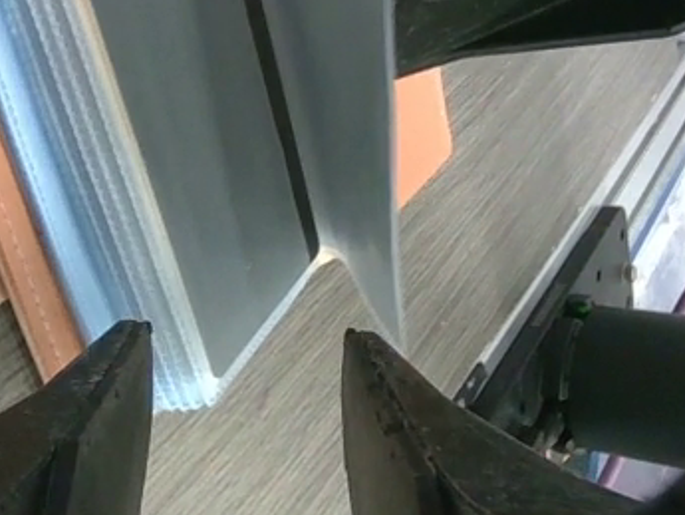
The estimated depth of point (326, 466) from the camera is 0.247 m.
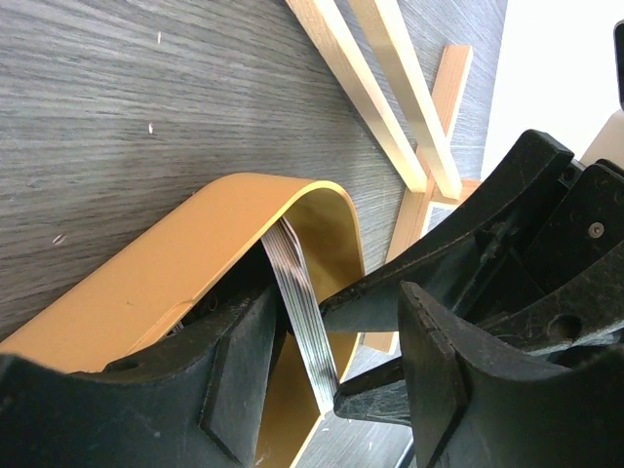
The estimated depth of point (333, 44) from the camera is 0.186 m.
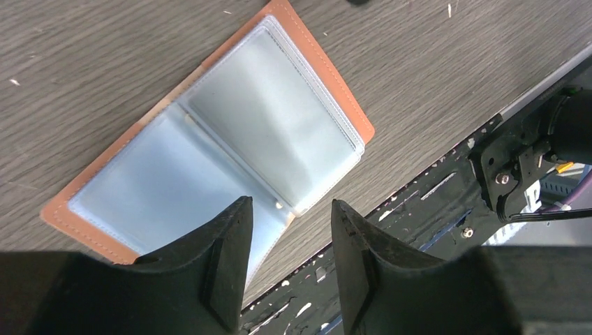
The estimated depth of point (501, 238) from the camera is 0.290 m.
